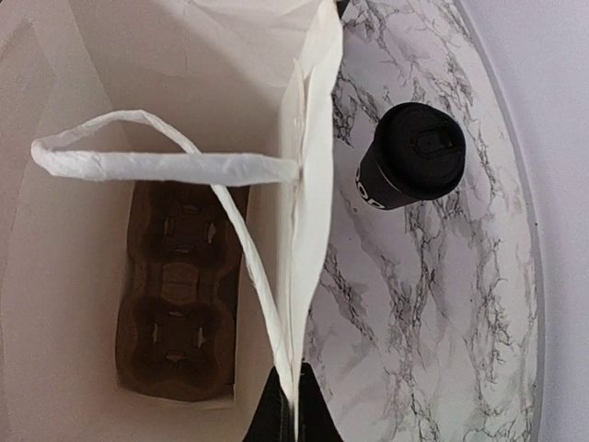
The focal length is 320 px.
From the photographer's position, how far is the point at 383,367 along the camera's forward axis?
31.7cm

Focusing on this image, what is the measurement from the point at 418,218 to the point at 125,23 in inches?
13.66

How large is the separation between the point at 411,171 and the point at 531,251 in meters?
0.30

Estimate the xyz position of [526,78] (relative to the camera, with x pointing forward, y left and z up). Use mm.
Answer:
(377, -389, 226)

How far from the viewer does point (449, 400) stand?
1.033 ft

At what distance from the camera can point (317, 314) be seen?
0.32m

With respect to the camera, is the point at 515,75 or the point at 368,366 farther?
the point at 515,75

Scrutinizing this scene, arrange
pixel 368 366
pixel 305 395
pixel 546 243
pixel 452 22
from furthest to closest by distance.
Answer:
pixel 452 22 → pixel 546 243 → pixel 368 366 → pixel 305 395

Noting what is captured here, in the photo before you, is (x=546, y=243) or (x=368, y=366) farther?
(x=546, y=243)

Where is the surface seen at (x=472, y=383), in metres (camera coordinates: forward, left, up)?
(0.321, -0.238, -0.211)

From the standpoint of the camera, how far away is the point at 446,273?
0.35 meters

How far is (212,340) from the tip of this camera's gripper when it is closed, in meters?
0.23

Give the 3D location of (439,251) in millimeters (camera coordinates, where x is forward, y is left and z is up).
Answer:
(351, -184, -40)

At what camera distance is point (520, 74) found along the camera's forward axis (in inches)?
15.34

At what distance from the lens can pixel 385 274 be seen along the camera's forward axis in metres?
0.34

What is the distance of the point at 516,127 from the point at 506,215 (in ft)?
0.55

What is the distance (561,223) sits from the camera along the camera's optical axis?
0.34 m

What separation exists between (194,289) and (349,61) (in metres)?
0.35

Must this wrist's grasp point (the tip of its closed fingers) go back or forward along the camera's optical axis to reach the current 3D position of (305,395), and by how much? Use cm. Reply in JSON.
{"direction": "back", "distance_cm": 2.0}

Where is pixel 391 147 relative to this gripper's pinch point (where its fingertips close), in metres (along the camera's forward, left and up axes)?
(0.148, -0.083, 0.109)

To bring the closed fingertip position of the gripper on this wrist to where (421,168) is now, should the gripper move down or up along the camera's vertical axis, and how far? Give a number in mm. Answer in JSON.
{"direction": "up", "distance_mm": 92}

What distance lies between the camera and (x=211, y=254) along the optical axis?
0.31 meters

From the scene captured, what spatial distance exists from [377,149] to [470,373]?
0.31m

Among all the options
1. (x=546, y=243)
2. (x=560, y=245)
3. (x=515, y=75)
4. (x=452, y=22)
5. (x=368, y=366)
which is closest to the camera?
(x=368, y=366)

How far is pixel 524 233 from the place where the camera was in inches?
14.67

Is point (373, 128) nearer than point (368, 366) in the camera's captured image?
No
